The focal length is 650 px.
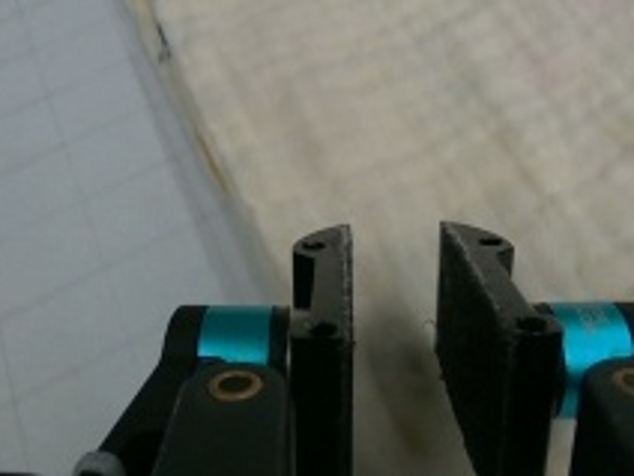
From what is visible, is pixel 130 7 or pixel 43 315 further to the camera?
pixel 130 7

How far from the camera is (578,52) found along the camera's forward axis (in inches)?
5.78

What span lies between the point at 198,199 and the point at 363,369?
0.191 ft

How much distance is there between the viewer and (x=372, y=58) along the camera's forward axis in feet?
0.517

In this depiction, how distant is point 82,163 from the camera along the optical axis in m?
0.156

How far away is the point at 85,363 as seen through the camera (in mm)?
127

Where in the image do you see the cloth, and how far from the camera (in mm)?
(593, 91), 141 mm

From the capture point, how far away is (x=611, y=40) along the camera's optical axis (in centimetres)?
14.7

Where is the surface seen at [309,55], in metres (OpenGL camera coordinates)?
(-0.002, 0.045, -0.162)

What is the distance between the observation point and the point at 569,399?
0.071 m

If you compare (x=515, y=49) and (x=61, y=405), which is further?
(x=515, y=49)

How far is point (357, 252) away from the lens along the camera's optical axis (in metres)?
0.130

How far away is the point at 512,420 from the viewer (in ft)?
0.229

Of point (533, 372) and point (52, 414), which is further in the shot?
point (52, 414)

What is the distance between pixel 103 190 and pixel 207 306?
7.9cm

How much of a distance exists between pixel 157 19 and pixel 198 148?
5.0cm

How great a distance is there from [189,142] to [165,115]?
0.47 inches

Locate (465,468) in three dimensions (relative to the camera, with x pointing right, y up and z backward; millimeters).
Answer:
(22, -34, -95)
